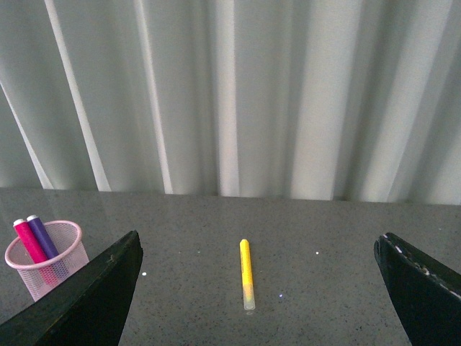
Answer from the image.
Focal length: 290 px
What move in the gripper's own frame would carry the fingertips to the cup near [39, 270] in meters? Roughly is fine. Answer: 0.24 to the left, 0.21 down and 0.17 forward
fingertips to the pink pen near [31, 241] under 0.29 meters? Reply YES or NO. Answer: NO
